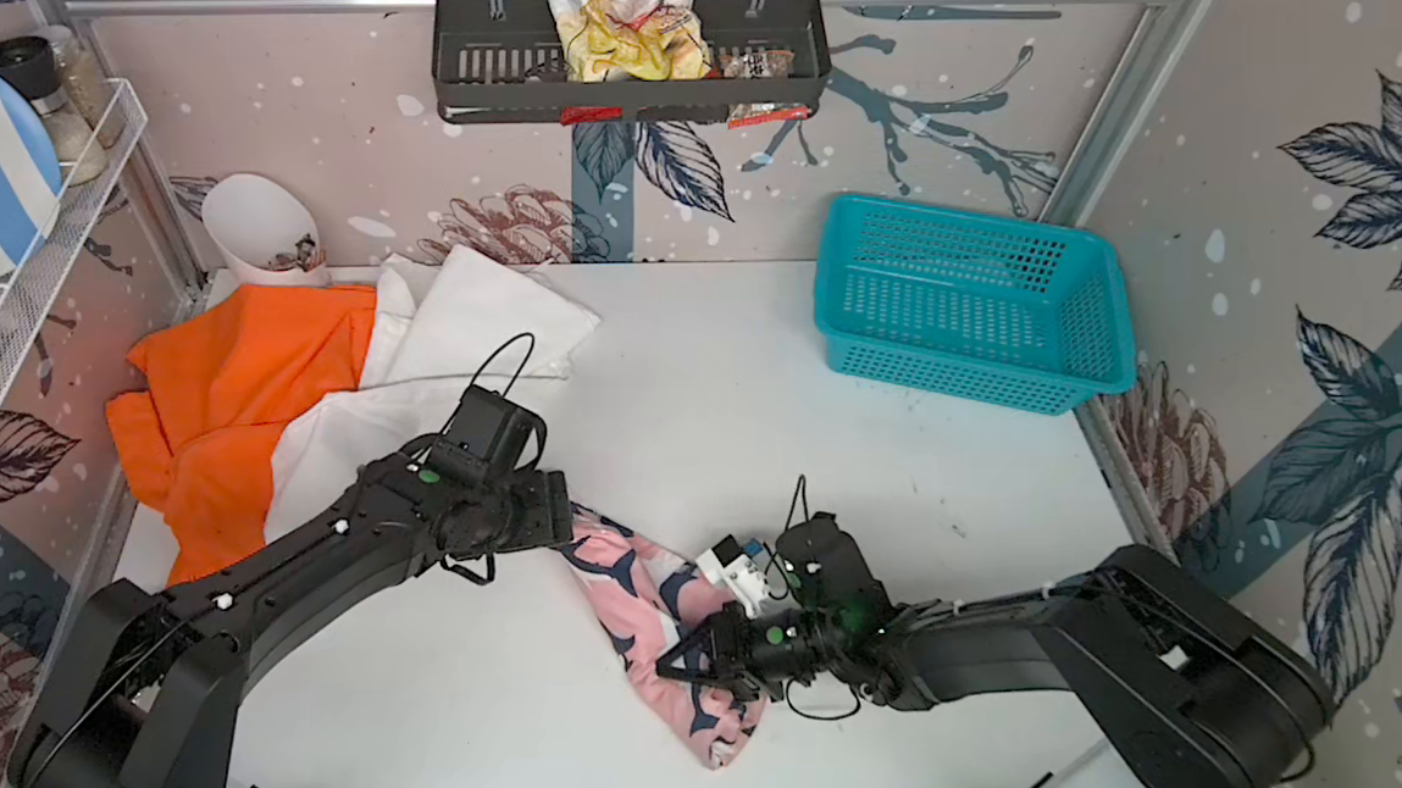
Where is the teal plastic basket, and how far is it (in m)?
(1019, 317), 1.174 m
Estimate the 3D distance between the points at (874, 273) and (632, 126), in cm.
39.4
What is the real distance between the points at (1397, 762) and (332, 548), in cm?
89.4
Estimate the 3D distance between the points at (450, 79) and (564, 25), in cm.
13.9
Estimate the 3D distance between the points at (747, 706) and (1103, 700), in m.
0.391
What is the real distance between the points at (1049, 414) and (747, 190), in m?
0.468
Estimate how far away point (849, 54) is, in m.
1.057
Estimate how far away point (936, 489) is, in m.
1.001
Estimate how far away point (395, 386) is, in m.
1.049
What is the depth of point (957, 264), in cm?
118.9
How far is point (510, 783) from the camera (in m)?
0.834
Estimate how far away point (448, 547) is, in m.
0.642
